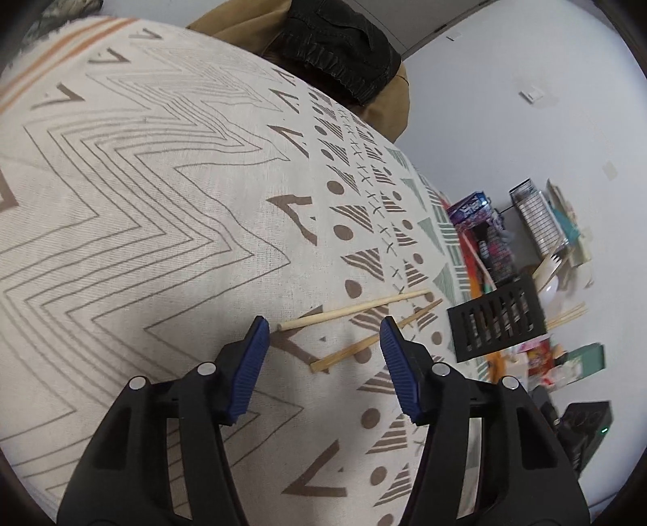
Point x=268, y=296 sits 13 cm from the camera.
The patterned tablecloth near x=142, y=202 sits 10 cm from the camera.
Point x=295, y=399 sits 11 cm from the camera.
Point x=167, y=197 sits 11 cm from the camera.
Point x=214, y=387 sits 7 cm from the camera.
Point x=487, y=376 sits 31 cm from the camera.
